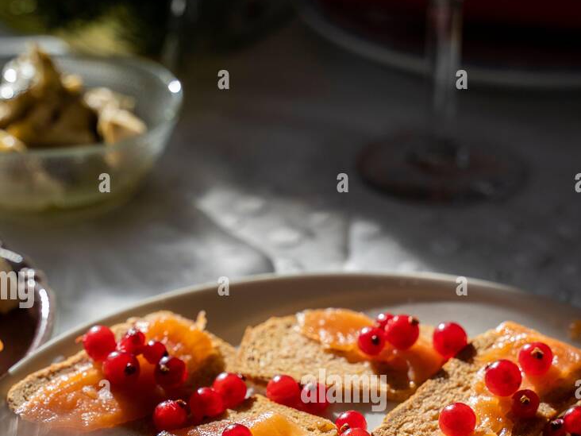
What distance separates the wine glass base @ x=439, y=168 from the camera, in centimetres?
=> approx. 63.4 centimetres
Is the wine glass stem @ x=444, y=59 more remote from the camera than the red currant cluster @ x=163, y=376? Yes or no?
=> yes
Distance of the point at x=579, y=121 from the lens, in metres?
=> approx. 0.671 metres
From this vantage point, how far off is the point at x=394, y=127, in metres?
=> approx. 0.671 metres
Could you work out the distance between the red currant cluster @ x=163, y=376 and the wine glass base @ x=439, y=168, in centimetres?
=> approx. 22.7 centimetres
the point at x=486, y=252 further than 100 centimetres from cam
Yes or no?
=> no
